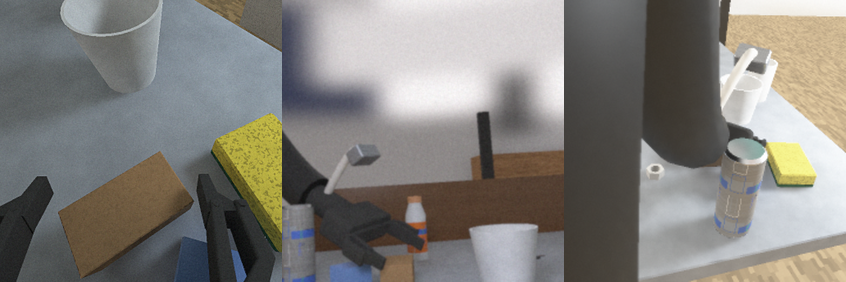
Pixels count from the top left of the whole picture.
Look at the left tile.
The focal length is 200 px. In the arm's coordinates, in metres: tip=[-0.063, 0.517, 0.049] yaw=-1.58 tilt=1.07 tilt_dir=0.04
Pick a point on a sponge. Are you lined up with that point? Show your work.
Sponge: pixel (281, 185)
Where the gripper would land if lowered vertically: (127, 186)
Gap right in the image ≈ 0.118 m
Gap up in the image ≈ 0.001 m
Image right, in the arm's axes = (cos(yaw), sin(yaw)) = (cos(-1.58), sin(-1.58)) = (-0.009, -1.000)
Image up, in the arm's axes = (-sin(yaw), cos(yaw)) = (1.000, -0.009)
Move = gap right × image right + gap up × image up = 0.118 × (-0.009, -1.000) + 0.001 × (1.000, -0.009) = (0.000, -0.118) m
Goal = tip + move = (-0.063, 0.517) + (0.000, -0.118) = (-0.063, 0.399) m
Distance to move = √(0.000² + (-0.118)²) = 0.118 m
Lined up (within 0.02 m)? 0.118 ≥ 0.02, so no
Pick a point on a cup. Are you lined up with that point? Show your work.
Cup: pixel (116, 14)
Where the gripper would land if lowered vertically: (127, 186)
Gap right in the image ≈ -0.021 m
Gap up in the image ≈ 0.191 m
Image right, in the arm's axes = (cos(yaw), sin(yaw)) = (cos(-1.58), sin(-1.58)) = (-0.009, -1.000)
Image up, in the arm's axes = (-sin(yaw), cos(yaw)) = (1.000, -0.009)
Move = gap right × image right + gap up × image up = -0.021 × (-0.009, -1.000) + 0.191 × (1.000, -0.009) = (0.191, 0.019) m
Goal = tip + move = (-0.063, 0.517) + (0.191, 0.019) = (0.128, 0.536) m
Distance to move = √(0.191² + 0.019²) = 0.192 m
Lined up (within 0.02 m)? 0.192 ≥ 0.02, so no
